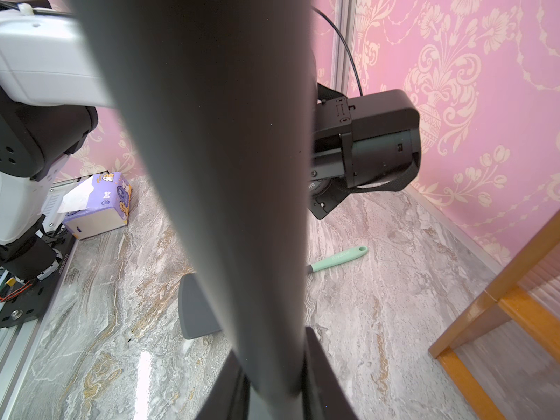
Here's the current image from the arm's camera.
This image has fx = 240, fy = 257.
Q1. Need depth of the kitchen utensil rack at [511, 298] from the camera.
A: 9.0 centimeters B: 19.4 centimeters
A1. B: 19.4 centimeters

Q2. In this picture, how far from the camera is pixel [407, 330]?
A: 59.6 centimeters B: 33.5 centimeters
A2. B: 33.5 centimeters

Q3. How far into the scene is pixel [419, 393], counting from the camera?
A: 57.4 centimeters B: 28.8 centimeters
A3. B: 28.8 centimeters

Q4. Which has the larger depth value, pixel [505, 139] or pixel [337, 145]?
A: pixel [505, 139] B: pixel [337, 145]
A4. A: pixel [505, 139]

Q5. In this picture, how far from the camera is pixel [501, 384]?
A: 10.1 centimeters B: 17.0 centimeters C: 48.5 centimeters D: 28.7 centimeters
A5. D: 28.7 centimeters

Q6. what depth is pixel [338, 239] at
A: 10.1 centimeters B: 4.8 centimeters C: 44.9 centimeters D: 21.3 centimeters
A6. C: 44.9 centimeters

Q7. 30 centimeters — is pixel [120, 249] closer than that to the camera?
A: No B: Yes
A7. A: No

